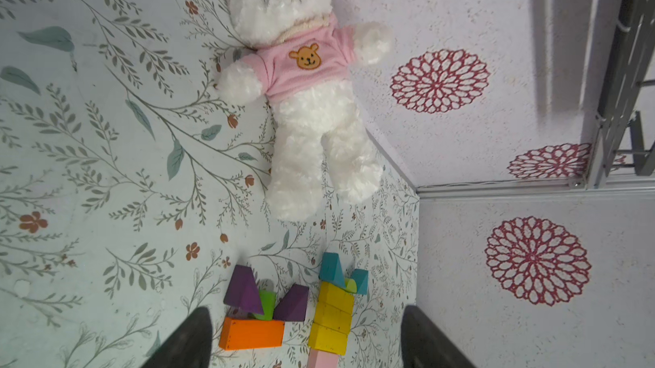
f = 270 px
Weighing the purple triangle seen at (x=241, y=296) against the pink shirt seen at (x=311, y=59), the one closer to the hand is the purple triangle.
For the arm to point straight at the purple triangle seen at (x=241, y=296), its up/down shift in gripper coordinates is 16.3 centimeters down.
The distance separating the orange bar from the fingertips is 26.2 centimeters.
